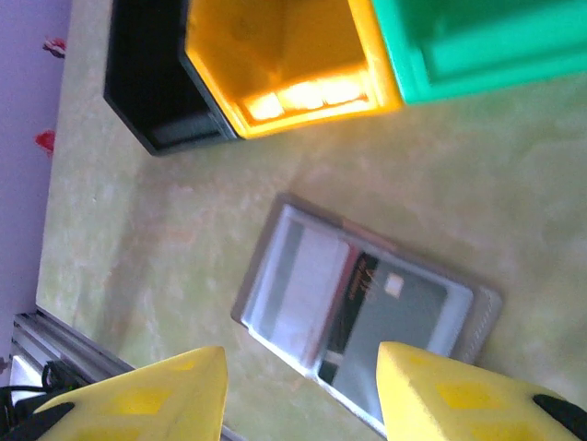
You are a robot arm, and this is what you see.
> From the camera's viewpoint, is the spot at <19, 106> closer in than the holder located at <367, 314>? (Y/N)
N
> Please tell me the depth of the light card located at <307, 277> as seen from the camera.
Maybe 9.2 in.
> For this image, determine the depth of the spot at <334, 293>.
Maybe 8.7 in.
> What is the depth value of the black bin located at <146, 91>?
Looks like 12.4 in.
> Roughly how far is the light card located at <307, 277> from the spot at <442, 265> in the actual scene?
Close to 3.3 in.
> Which one is more distant from the lens: the spot at <392, 124> or the spot at <390, 46>?
The farther one is the spot at <392, 124>.
